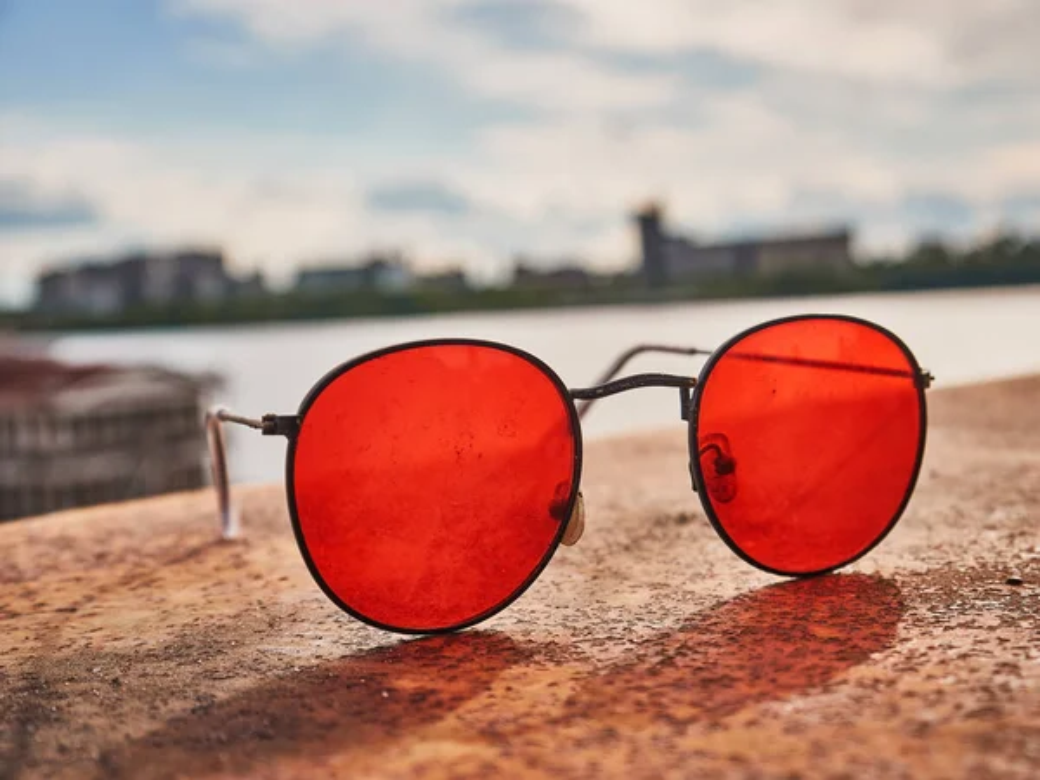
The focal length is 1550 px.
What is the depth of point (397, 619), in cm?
26.7
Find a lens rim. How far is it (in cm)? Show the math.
Pixel: (404, 349)
Edges: (311, 574), (553, 373)
Size in pixels = sqrt((553 - 311)^2 + (574 - 373)^2) = 315 px
Actual size: about 5.3 cm
Distance from the camera = focal length * actual size / size in pixels = 1550 * 5.3 / 315 = 26.1 cm
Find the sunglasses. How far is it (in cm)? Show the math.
Pixel: (508, 461)
Edges: (222, 503), (924, 425)
Size in pixels = sqrt((924 - 222)^2 + (503 - 425)^2) = 706 px
Actual size: about 12.5 cm
Distance from the camera = focal length * actual size / size in pixels = 1550 * 12.5 / 706 = 27.4 cm
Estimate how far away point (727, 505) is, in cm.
28.7
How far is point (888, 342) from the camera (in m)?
0.302
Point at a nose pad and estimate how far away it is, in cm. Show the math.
Pixel: (718, 467)
Edges: (711, 434), (725, 503)
Size in pixels = sqrt((725 - 711)^2 + (503 - 434)^2) = 70 px
Actual size: about 1.3 cm
Distance from the camera = focal length * actual size / size in pixels = 1550 * 1.3 / 70 = 28.8 cm
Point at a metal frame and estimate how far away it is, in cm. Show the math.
Pixel: (574, 418)
Edges: (215, 475), (923, 403)
Size in pixels = sqrt((923 - 215)^2 + (475 - 403)^2) = 712 px
Actual size: about 13.0 cm
Distance from the camera = focal length * actual size / size in pixels = 1550 * 13.0 / 712 = 28.3 cm
